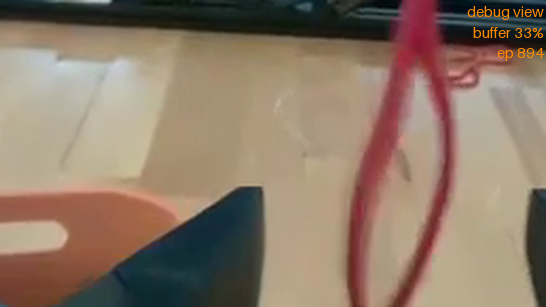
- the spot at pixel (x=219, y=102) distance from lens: 46.7 centimeters.
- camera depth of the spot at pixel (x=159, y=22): 54.6 centimeters.
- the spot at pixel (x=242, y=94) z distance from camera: 47.8 centimeters.
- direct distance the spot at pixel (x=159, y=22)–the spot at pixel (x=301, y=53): 11.6 centimeters.
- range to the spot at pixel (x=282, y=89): 48.6 centimeters.
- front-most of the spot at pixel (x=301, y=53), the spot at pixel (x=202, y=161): The spot at pixel (x=202, y=161).
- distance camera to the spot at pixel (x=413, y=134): 44.8 centimeters.
